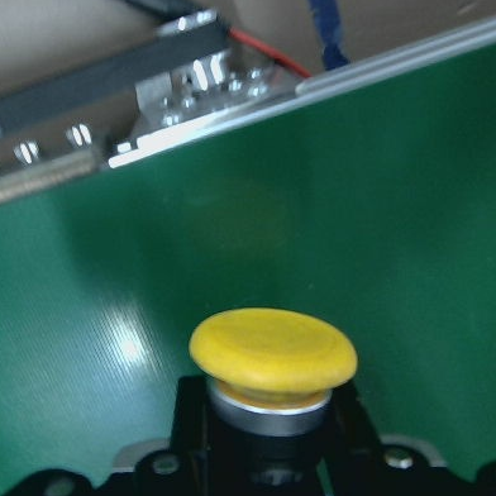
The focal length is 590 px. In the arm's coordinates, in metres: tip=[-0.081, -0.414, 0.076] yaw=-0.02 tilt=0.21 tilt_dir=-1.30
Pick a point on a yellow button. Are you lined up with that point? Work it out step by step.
Yellow button: at (271, 353)
Where the gripper would land: (254, 370)
Error right in the image ≈ -0.001 m
Error up in the image ≈ 0.028 m
Image right, in the arm's axes = (cos(yaw), sin(yaw)) = (cos(-0.02), sin(-0.02)) = (1.000, -0.020)
Image up, in the arm's axes = (-sin(yaw), cos(yaw)) = (0.020, 1.000)
Move = error right · image right + error up · image up = -0.001 · (1.000, -0.020) + 0.028 · (0.020, 1.000) = (0.000, 0.028) m
Goal = tip + move = (-0.081, -0.414) + (0.000, 0.028) = (-0.081, -0.386) m
Length of the move = √(0.000² + 0.028²) = 0.028 m
Lined up (within 0.02 m)? 0.028 ≥ 0.02, so no
